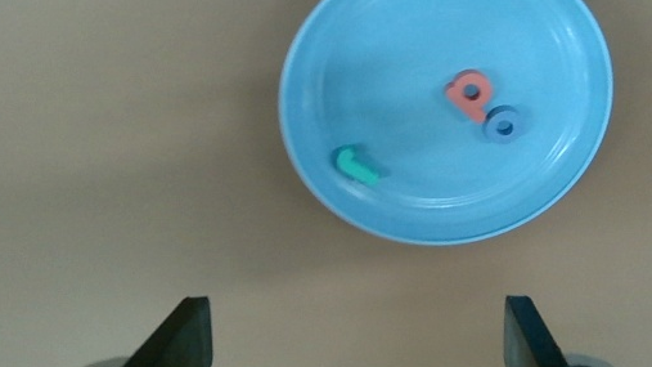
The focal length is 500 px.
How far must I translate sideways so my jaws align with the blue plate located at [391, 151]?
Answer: right by 10 mm
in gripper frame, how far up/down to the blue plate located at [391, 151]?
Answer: up by 26 mm
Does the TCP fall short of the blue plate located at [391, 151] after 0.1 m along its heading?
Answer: yes
